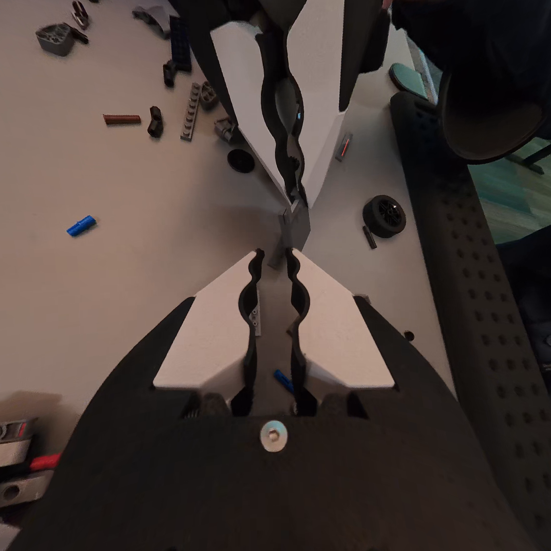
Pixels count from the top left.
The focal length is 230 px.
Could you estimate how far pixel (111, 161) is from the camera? 162 millimeters
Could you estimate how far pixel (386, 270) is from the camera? 222 millimeters
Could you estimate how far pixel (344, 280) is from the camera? 202 millimeters
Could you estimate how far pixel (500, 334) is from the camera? 220 millimeters
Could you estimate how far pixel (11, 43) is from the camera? 163 millimeters
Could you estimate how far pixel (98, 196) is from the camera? 152 millimeters
